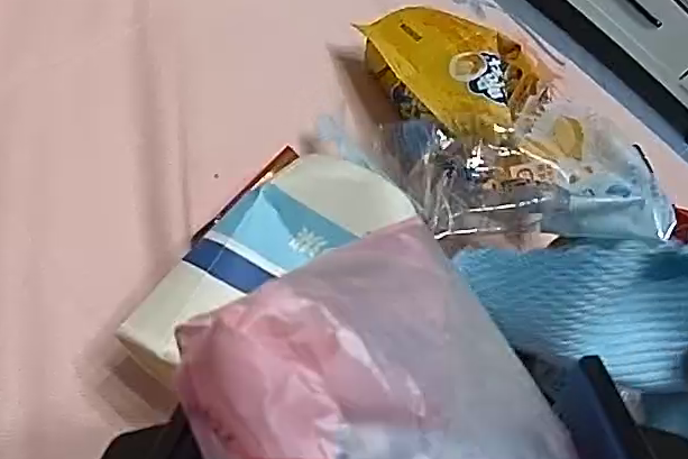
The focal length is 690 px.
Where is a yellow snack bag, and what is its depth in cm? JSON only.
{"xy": [447, 66], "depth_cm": 35.0}
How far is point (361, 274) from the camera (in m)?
0.103
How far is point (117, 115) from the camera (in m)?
0.266
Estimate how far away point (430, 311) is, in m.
0.101
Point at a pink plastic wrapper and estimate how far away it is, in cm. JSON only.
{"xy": [378, 441], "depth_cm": 8.6}
